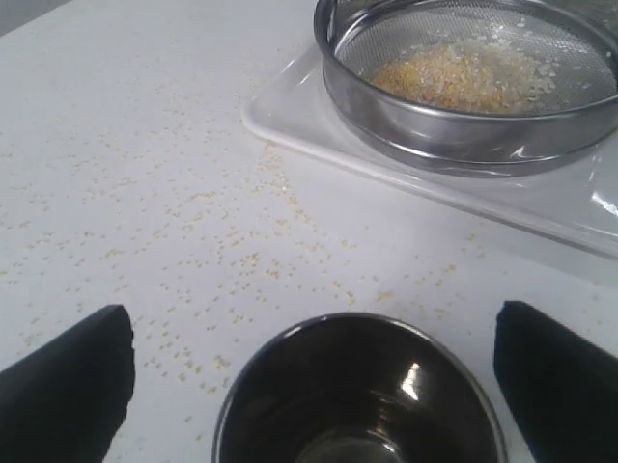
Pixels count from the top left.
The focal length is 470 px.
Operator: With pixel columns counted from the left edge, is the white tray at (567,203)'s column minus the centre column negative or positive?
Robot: Positive.
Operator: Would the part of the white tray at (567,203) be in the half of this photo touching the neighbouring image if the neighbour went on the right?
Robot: Yes.
